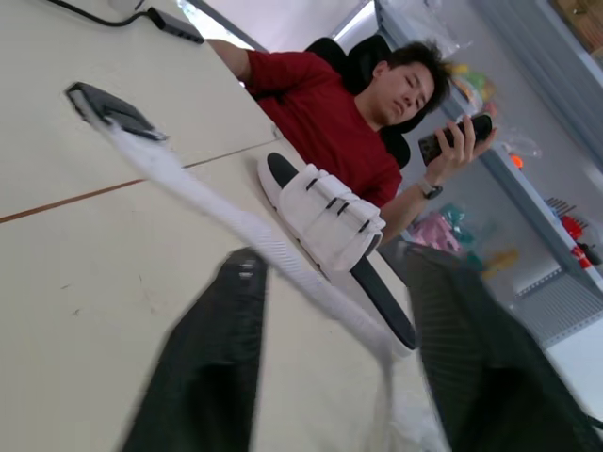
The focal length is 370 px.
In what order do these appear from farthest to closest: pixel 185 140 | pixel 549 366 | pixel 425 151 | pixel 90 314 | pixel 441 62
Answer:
1. pixel 441 62
2. pixel 425 151
3. pixel 185 140
4. pixel 90 314
5. pixel 549 366

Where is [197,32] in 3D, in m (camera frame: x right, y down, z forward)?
(-0.149, -0.270, 0.515)

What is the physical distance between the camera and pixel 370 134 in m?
1.032

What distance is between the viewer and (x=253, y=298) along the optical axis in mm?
75

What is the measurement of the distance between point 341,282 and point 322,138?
61.1 cm

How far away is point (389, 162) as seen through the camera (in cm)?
103.7

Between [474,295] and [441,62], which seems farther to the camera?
[441,62]

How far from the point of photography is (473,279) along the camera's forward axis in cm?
7.6

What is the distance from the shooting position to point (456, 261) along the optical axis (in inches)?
3.25

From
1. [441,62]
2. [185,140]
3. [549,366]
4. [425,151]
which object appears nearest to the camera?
[549,366]

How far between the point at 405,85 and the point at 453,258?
1038 mm

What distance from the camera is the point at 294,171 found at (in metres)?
0.409

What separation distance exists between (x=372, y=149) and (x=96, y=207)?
0.893 meters

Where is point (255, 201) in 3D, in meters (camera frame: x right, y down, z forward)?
(-0.045, -0.023, 0.354)

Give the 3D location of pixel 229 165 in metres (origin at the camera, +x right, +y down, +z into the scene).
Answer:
(-0.072, -0.059, 0.361)

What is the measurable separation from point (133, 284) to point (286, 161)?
267mm

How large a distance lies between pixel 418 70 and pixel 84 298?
3.486ft

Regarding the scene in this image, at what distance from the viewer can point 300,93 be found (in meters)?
0.954

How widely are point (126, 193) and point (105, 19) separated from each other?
232 mm

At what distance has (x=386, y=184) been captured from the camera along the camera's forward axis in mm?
1006

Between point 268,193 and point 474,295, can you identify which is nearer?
point 474,295

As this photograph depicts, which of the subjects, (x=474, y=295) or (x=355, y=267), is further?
(x=355, y=267)

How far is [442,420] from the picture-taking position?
73 millimetres
